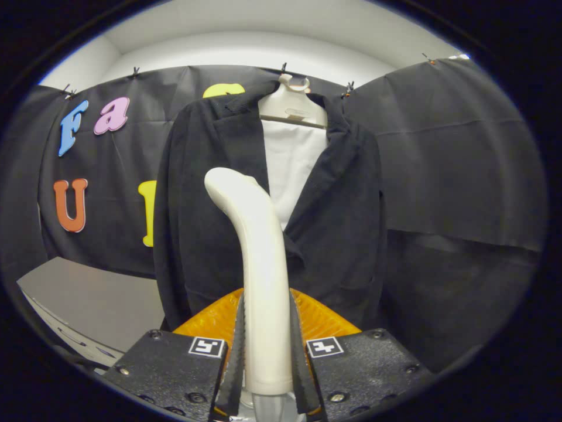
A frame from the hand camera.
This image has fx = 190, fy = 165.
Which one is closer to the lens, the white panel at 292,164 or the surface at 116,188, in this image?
the white panel at 292,164

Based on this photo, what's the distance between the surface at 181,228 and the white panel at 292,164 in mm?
196 mm

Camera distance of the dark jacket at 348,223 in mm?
288 mm

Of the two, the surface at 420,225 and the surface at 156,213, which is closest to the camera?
the surface at 156,213

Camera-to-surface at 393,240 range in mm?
555 mm

